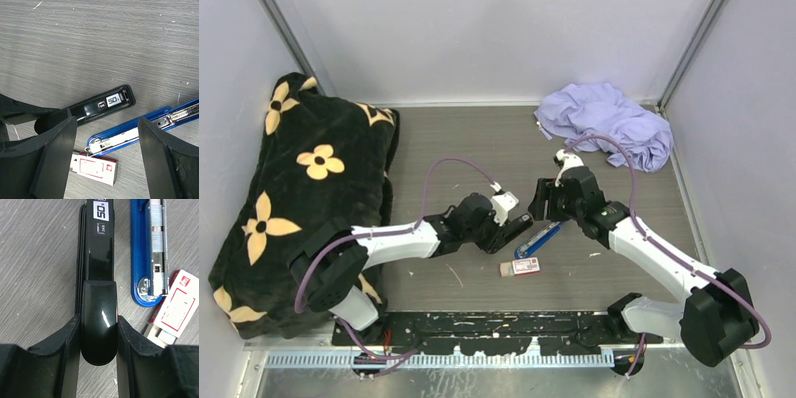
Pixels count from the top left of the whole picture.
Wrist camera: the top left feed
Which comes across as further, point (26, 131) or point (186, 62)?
point (26, 131)

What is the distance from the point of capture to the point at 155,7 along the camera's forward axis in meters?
0.238

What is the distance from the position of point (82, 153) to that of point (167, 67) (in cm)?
20.0

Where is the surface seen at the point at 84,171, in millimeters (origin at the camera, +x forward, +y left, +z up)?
(280, 25, -125)

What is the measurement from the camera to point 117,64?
10.41 inches

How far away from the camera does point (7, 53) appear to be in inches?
14.26

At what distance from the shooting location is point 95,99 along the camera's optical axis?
0.764 ft

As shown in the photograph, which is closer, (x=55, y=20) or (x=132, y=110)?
(x=132, y=110)

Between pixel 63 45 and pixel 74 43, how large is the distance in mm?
24

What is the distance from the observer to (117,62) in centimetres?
26.4

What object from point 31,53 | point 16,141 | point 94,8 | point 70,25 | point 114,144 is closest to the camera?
point 16,141

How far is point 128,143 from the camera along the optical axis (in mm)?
239

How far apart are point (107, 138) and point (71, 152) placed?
0.119m

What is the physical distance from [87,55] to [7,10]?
0.222 m

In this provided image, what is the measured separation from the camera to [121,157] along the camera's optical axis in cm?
26.7

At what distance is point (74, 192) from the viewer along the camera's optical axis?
1.005 feet

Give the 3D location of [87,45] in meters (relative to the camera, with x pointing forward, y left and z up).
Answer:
(0.285, 0.021, 0.095)
